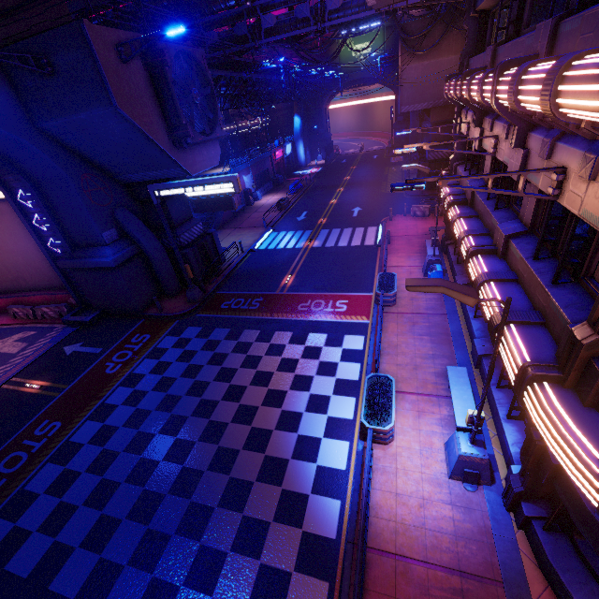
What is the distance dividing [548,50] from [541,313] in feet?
18.5

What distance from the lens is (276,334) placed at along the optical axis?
15.6 m

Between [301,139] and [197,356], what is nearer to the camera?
[197,356]

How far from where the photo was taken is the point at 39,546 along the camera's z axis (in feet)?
29.3

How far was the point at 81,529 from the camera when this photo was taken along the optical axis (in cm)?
913

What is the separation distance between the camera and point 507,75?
21.8 feet

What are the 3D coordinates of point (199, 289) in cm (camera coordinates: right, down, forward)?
(-653, -64, 1962)

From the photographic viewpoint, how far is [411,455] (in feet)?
30.3

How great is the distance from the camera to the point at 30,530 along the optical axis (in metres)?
9.35

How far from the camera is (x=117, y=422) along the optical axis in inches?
487

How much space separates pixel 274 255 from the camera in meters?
24.1

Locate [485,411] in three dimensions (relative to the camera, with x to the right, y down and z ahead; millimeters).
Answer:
(6227, 3749, 10039)

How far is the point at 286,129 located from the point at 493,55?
5402 centimetres

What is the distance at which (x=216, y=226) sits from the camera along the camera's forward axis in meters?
31.7

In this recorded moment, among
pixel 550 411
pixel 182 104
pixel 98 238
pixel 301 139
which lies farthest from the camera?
pixel 301 139

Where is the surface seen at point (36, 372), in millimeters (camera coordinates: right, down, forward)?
(-14144, 3944, 16078)

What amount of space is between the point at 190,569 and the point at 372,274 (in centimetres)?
1610

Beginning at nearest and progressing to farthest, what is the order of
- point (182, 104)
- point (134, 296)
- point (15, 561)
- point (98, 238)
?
point (15, 561)
point (182, 104)
point (98, 238)
point (134, 296)

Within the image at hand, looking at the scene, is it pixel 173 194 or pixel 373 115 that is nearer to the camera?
pixel 173 194

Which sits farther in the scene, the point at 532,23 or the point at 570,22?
the point at 532,23

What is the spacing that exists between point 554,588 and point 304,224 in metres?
27.1

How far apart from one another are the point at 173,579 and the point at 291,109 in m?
64.9

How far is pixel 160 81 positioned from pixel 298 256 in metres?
13.2
